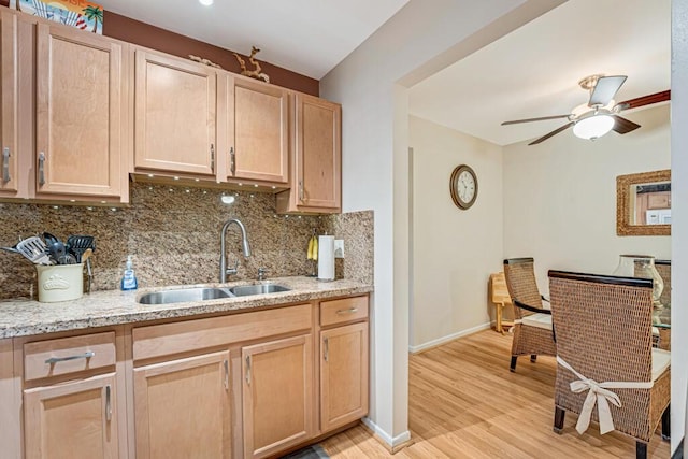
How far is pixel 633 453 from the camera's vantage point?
180 centimetres

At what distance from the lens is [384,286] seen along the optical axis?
1.91 m

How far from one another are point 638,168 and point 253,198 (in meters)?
3.83

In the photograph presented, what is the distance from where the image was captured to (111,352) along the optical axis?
1.27m

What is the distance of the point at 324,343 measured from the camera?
1.82 meters

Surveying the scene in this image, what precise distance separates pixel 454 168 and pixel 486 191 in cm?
77

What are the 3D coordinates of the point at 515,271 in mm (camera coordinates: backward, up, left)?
(-2992, -409, -1673)

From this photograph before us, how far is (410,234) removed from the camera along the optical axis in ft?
10.9

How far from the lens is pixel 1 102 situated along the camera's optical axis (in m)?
1.33

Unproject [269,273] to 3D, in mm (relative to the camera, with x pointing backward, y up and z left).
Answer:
(-2318, -333, 565)

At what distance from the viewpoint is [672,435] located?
0.69m

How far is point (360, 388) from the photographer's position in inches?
77.7

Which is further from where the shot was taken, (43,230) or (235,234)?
(235,234)

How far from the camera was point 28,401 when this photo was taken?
1.14 meters

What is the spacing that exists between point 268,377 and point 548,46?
2.74m

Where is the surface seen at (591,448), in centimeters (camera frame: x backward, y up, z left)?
(-185, -132, -149)

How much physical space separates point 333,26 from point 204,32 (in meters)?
0.82

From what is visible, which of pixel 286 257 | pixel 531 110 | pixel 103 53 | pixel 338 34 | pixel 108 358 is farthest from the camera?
pixel 531 110

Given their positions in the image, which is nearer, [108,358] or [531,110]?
[108,358]

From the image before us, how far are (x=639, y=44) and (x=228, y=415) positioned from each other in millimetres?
3377

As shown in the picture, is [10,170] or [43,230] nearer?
[10,170]

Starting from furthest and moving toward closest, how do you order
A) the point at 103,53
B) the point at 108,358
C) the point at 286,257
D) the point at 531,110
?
the point at 531,110 → the point at 286,257 → the point at 103,53 → the point at 108,358

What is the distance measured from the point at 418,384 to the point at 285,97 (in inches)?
99.2
